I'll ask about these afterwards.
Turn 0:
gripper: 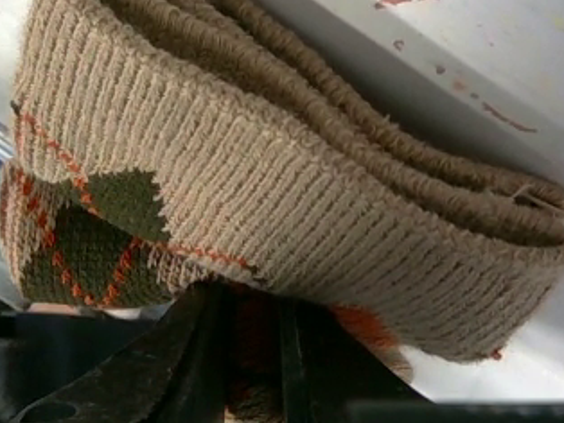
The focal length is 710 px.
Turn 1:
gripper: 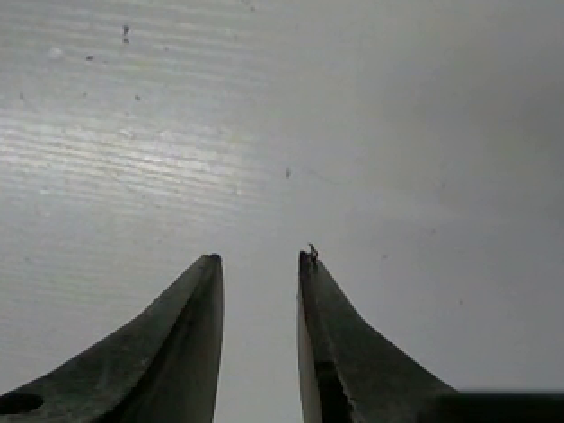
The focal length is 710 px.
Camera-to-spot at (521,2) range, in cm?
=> Roughly 22.1 centimetres.
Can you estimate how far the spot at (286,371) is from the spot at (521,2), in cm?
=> Roughly 15.7 centimetres.
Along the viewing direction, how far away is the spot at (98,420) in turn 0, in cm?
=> Roughly 6.9 centimetres.
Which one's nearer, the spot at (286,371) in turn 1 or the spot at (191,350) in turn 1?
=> The spot at (191,350) in turn 1.
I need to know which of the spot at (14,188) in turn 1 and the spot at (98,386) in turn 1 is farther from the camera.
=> The spot at (14,188) in turn 1.
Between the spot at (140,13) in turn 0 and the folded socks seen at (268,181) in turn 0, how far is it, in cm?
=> Roughly 2.5 centimetres.
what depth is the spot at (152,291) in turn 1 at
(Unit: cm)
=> Roughly 27.2 centimetres.
